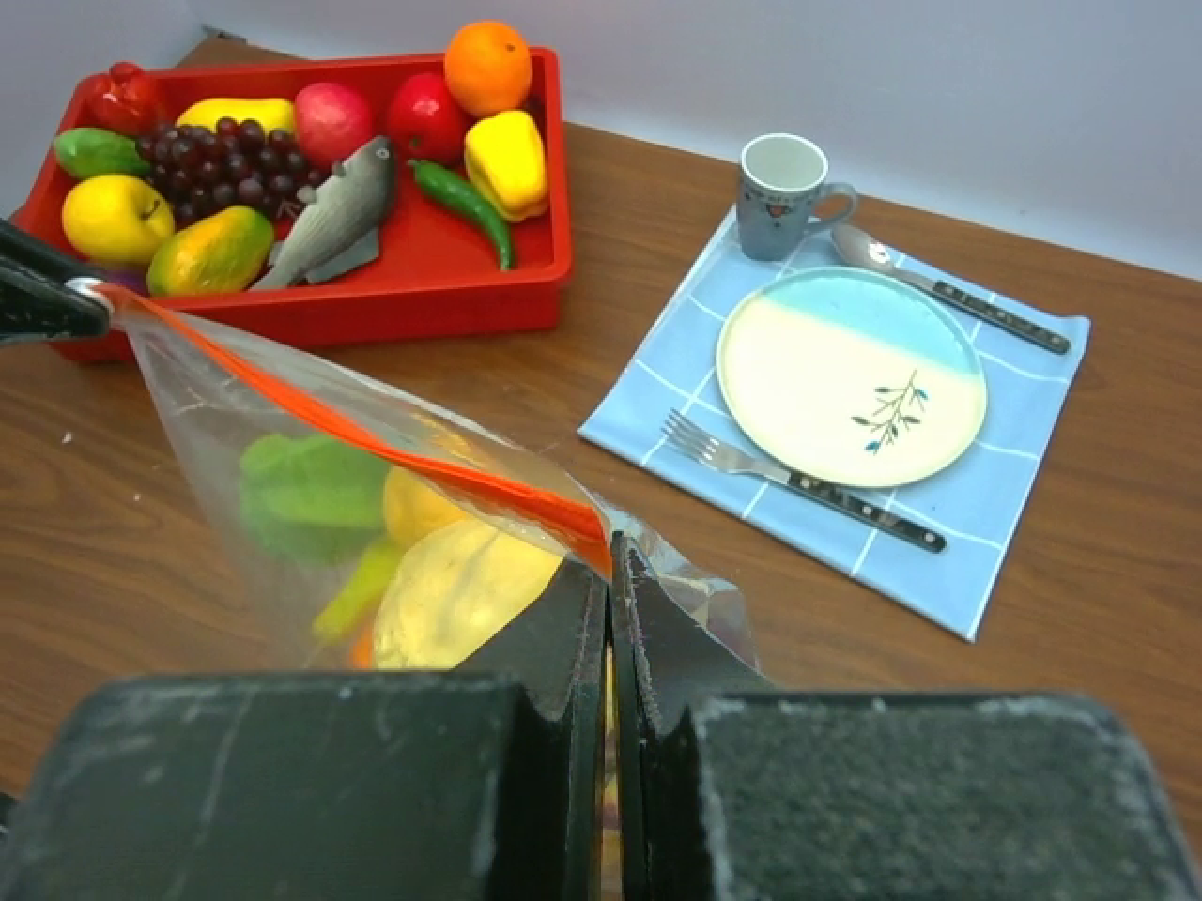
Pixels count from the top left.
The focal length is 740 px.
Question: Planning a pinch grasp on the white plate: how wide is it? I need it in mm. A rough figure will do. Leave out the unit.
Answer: 209

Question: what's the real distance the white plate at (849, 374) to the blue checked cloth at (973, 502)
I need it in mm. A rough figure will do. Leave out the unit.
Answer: 133

